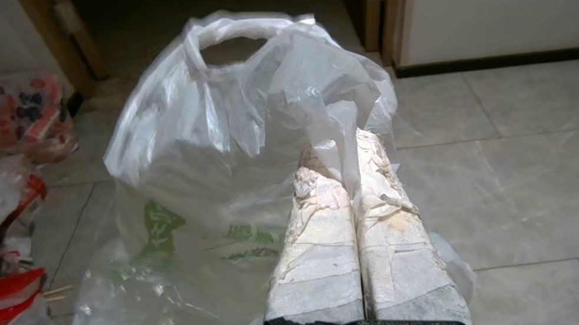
<question>I'm wondering how far the spot at (x=255, y=0) is from the spot at (x=504, y=140).
a. 1.48 meters b. 3.09 meters</question>
<answer>a</answer>
<question>Which one is closer to the lens, the spot at (x=528, y=97) or the spot at (x=255, y=0), in this image?
a. the spot at (x=528, y=97) b. the spot at (x=255, y=0)</question>
<answer>a</answer>
<question>The spot at (x=443, y=42) closer than 3 meters to the lens?
a. Yes b. No</question>
<answer>a</answer>
<question>Need the farther of the spot at (x=430, y=177) and the spot at (x=401, y=83) from the camera.
a. the spot at (x=430, y=177) b. the spot at (x=401, y=83)</question>
<answer>b</answer>
<question>camera to the spot at (x=504, y=140) distance pls
a. 0.57 meters b. 1.09 meters</question>
<answer>b</answer>
<question>How far is the spot at (x=49, y=208) from where the picture was taken?
a. 0.22 meters b. 0.38 meters c. 1.12 meters d. 0.65 meters</question>
<answer>c</answer>
<question>Please estimate how far the spot at (x=49, y=208) lies from the spot at (x=528, y=97).
a. 0.61 meters b. 0.96 meters c. 1.52 meters d. 0.38 meters</question>
<answer>c</answer>
